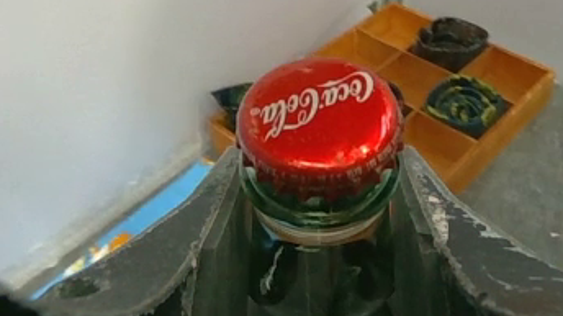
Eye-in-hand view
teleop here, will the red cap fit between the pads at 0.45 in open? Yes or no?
No
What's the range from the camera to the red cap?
4.0 in
